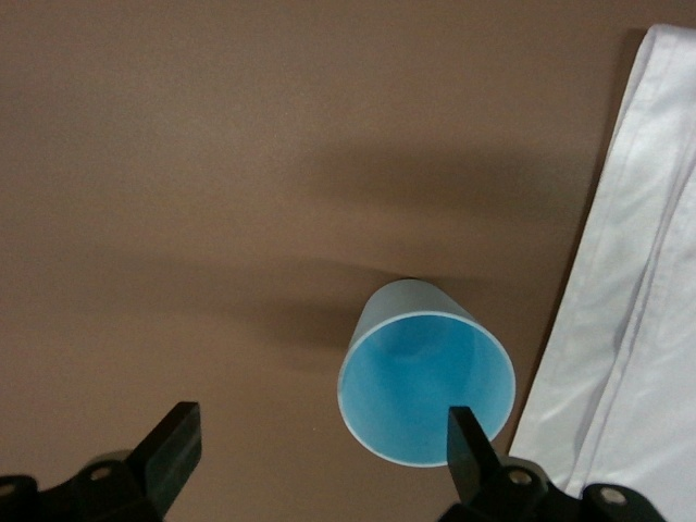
Subtracting the depth of the spot at pixel (179, 187) from that of the spot at pixel (234, 415) gives 3.7 centimeters.
Looking through the camera, the spot at pixel (114, 460) is about 11.1 centimeters away.
The range from the camera to the spot at pixel (102, 95) is 23.3 centimeters.
In camera coordinates, the spot at pixel (244, 436) has a depth of 28.5 centimeters.
